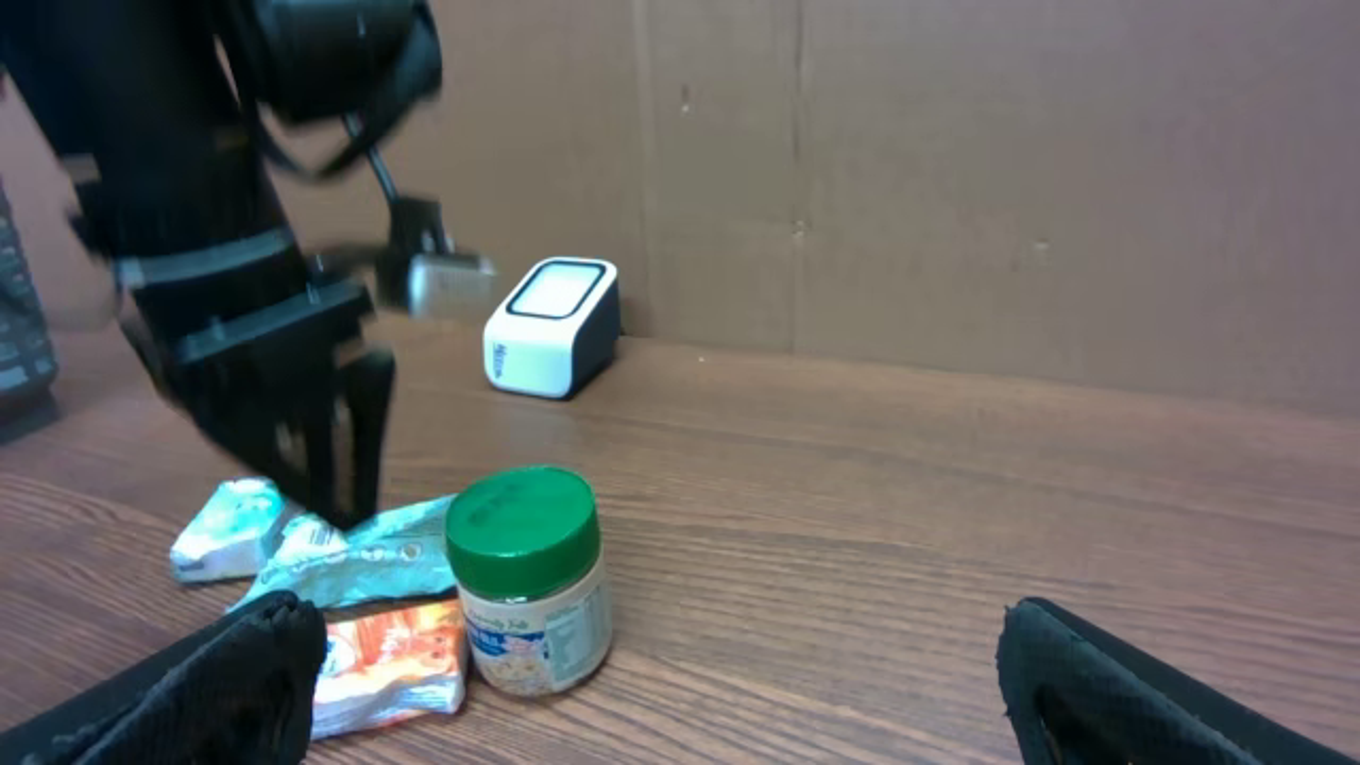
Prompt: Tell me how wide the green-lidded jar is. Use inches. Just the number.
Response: 2.4

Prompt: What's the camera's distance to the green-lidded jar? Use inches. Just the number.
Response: 11.5

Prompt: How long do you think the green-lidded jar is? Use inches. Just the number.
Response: 3.9

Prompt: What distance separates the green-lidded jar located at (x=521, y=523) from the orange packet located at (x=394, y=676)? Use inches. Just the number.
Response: 3.4

